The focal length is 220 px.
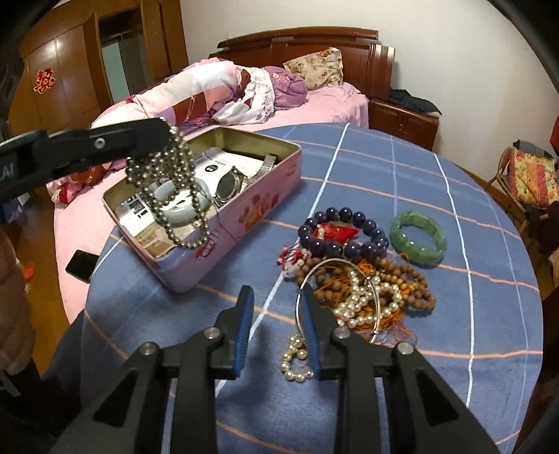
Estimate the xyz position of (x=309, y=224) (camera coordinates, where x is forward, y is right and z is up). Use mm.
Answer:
(196, 34, 13)

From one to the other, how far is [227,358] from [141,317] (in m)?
0.122

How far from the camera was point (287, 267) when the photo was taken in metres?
0.174

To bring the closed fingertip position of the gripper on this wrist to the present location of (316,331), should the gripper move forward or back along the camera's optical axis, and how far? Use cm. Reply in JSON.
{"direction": "back", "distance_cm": 4.8}

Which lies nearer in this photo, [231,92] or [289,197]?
[289,197]

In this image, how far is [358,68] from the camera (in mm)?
1154

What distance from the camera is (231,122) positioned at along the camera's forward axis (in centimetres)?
83.9

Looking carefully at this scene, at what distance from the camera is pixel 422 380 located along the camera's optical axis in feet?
0.158

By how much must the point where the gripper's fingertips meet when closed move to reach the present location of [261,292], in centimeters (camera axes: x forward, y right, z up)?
(3.6, -0.9, -0.5)

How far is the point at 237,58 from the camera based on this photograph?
164.4cm

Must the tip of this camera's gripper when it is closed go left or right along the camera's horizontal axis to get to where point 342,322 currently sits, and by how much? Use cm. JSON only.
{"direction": "right", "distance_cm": 4.7}

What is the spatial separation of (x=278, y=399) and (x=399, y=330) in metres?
0.098

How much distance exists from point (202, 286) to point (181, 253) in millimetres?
43

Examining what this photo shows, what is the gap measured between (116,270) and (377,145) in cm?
41.5

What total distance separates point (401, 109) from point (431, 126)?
250 millimetres

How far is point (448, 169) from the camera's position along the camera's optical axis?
26.3 centimetres

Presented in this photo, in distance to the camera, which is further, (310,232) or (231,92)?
(231,92)

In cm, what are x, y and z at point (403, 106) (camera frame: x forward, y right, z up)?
(112.9, 95.8, 96.8)

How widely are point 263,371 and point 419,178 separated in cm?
30.7

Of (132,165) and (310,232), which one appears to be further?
(310,232)

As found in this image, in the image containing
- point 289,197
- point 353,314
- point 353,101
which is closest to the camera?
point 353,314

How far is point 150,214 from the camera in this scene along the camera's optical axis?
8.82 inches

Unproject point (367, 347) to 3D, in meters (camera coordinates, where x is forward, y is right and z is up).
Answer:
(0.066, 0.035, -0.040)

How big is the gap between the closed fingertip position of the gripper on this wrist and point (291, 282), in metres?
0.042

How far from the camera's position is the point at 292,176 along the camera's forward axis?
232mm

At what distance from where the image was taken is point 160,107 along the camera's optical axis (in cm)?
68.2

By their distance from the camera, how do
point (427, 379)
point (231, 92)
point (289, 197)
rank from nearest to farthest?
point (427, 379) < point (289, 197) < point (231, 92)
